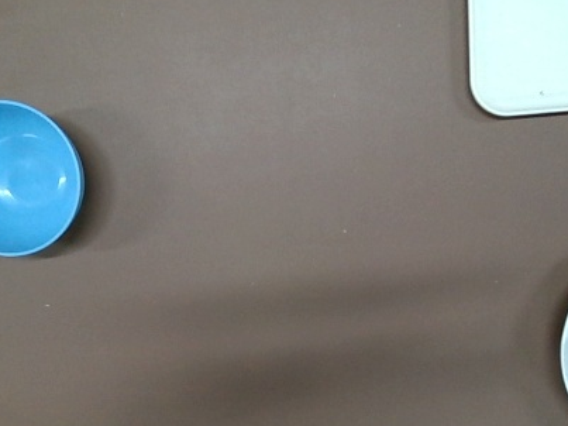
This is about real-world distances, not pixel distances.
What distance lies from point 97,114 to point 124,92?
3.3 cm

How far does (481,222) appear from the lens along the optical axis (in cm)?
52.5

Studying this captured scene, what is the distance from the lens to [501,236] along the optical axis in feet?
1.724

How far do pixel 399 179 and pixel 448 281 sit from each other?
10.9 cm

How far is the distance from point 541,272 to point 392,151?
0.612 feet

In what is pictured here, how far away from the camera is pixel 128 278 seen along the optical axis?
52.8 cm

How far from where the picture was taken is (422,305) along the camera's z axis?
52.9 cm

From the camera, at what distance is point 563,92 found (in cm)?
51.5

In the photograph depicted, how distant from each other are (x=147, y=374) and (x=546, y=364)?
1.304ft

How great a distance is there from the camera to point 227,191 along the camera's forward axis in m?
0.522

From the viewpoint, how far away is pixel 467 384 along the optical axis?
1.755 feet

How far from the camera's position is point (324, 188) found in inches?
20.56

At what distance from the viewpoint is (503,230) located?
525 millimetres

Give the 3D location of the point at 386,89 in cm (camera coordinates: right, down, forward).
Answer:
(9.4, -11.2, 51.7)

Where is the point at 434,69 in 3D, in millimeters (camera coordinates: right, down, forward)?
(137, -129, 516)

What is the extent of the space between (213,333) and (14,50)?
327 millimetres

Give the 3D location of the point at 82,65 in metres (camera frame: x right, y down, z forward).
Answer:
(-0.188, -0.136, 0.515)

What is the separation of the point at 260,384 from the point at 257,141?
0.781 ft
